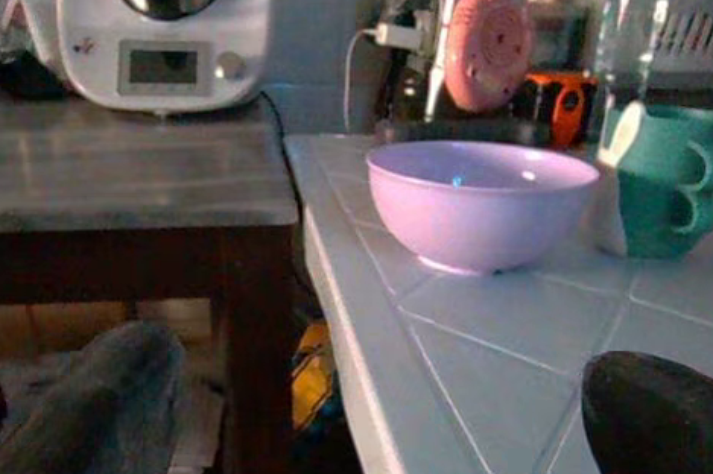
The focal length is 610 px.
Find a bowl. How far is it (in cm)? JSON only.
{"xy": [478, 208], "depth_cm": 33.6}
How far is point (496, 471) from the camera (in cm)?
22.1
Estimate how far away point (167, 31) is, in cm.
84.0
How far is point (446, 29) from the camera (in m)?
0.78
